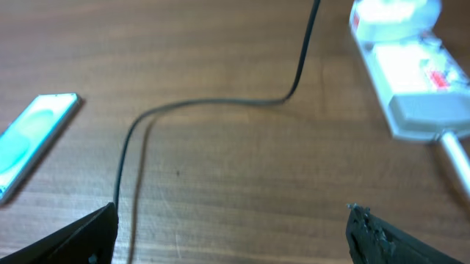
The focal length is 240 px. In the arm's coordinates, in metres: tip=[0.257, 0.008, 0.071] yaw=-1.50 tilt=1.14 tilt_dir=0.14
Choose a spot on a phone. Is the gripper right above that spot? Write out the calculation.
Phone: pixel (26, 138)
Spot straight below the gripper: (249, 263)
Gap right in the picture ≈ -0.242 m
Gap up in the picture ≈ 0.125 m
Picture right, in the arm's axes = (cos(yaw), sin(yaw)) = (cos(-1.50), sin(-1.50)) = (0.071, -0.997)
Picture up, in the arm's axes = (-sin(yaw), cos(yaw)) = (0.997, 0.071)
Move = gap right × picture right + gap up × picture up = -0.242 × (0.071, -0.997) + 0.125 × (0.997, 0.071) = (0.107, 0.250) m
New position = tip + move = (0.257, 0.008) + (0.107, 0.250) = (0.364, 0.258) m
Length of the move = √(0.107² + 0.250²) = 0.272 m
Lined up (within 0.02 m)? 0.272 ≥ 0.02, so no
